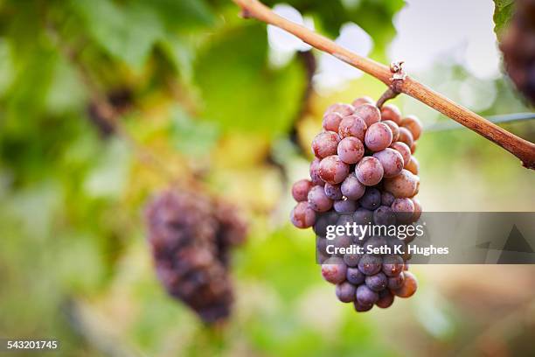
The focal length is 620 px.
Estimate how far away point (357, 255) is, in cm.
36.8
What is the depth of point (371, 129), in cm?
35.0
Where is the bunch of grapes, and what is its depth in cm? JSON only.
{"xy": [362, 197], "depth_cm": 36.8}
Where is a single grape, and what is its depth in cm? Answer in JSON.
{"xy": [333, 170], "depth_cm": 35.2}
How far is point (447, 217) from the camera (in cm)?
42.0
